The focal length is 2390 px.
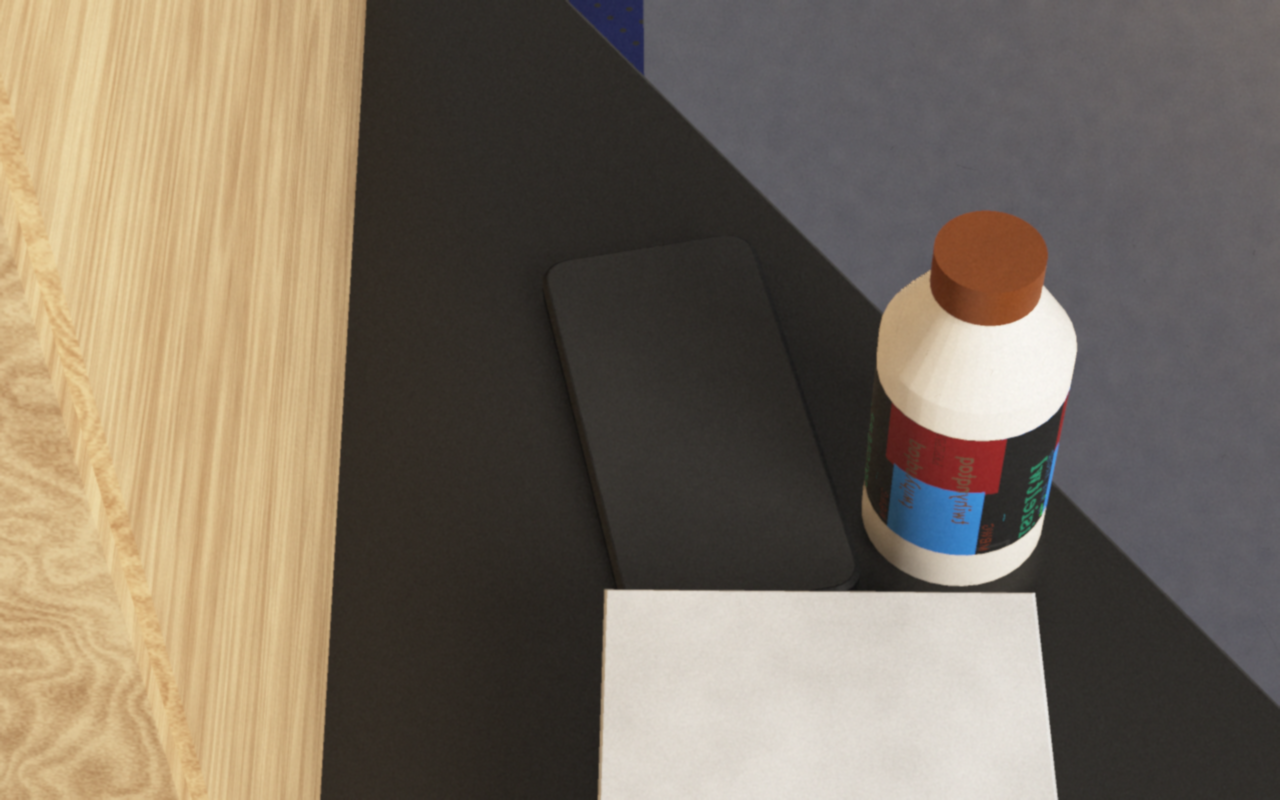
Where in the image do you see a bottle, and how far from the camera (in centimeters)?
(968, 405), 63.9 centimeters

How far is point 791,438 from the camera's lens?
0.725 meters

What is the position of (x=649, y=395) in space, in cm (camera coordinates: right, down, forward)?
(0.3, -0.1, 73.7)

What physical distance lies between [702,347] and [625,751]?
174mm

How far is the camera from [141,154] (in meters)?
0.429

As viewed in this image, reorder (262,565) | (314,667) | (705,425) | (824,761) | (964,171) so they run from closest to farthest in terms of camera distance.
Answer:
(262,565) < (824,761) < (314,667) < (705,425) < (964,171)

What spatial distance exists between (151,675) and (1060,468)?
906 millimetres

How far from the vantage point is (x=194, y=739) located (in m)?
0.463

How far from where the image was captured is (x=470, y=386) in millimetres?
751

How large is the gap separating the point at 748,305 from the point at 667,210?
57mm

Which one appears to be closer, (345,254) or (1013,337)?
(1013,337)

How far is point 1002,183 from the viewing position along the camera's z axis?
47.61 inches

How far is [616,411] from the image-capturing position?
0.733 m

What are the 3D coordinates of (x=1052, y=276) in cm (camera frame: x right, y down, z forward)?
(20.9, -6.2, 120.9)

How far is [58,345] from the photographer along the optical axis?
372 mm

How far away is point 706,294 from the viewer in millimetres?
764

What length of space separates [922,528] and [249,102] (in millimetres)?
235

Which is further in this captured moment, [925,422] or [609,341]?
[609,341]
